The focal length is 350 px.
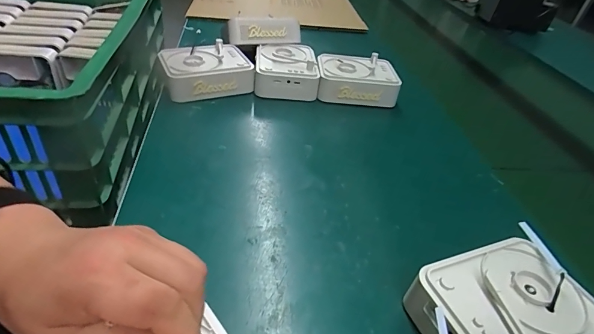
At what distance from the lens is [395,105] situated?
553 mm

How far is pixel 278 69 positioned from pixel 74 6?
61.3cm

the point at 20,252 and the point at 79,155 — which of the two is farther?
the point at 79,155

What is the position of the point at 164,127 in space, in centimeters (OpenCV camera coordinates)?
(-17.3, -5.2, 46.1)

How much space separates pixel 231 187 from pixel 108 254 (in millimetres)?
204

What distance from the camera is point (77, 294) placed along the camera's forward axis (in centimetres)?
17.2

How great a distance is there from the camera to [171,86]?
497mm

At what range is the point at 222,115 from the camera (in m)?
0.51

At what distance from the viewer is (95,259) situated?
179mm

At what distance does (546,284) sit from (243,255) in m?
0.24

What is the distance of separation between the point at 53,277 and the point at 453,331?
0.809 feet

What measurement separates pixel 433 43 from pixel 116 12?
839mm

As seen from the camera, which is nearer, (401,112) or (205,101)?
(205,101)

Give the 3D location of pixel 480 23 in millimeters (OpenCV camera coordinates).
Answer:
(544, -427, 1047)

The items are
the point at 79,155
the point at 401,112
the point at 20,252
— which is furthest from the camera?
the point at 401,112

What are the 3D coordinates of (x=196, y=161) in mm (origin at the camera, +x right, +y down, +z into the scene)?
(-119, -6, 420)

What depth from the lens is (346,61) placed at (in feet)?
1.89

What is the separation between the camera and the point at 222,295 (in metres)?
0.28

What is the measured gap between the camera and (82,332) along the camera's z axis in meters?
0.18

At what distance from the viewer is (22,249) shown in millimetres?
198

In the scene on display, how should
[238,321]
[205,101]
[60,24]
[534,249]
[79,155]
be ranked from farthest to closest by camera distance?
[60,24], [205,101], [79,155], [534,249], [238,321]

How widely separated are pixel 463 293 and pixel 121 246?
236 millimetres

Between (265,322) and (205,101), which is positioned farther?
(205,101)
